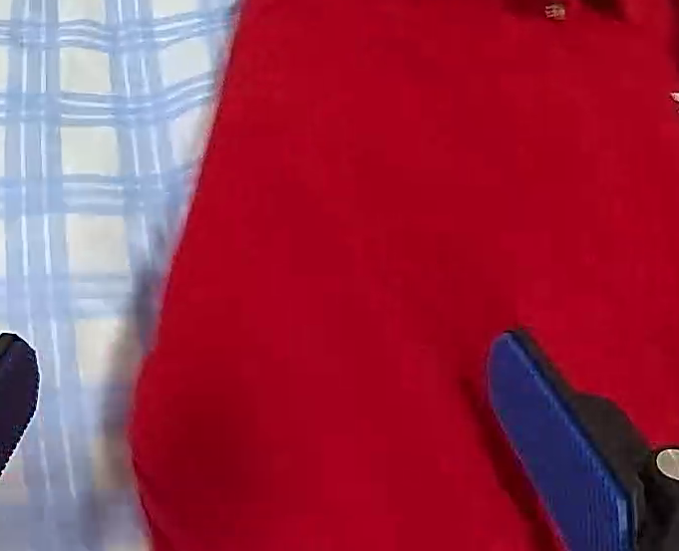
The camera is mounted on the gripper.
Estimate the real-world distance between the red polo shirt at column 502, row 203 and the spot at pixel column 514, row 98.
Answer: 7.4 cm
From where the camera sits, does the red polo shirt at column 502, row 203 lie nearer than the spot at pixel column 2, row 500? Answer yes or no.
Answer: no
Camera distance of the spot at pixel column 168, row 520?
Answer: 20.3 cm
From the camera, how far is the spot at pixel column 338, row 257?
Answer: 25.6 cm
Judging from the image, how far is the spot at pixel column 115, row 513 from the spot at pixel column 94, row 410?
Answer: 4.5 cm
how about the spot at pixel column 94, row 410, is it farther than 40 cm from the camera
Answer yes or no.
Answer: no
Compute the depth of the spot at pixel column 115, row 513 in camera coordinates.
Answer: 22.7 cm
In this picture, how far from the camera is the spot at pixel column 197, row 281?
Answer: 24.2 cm
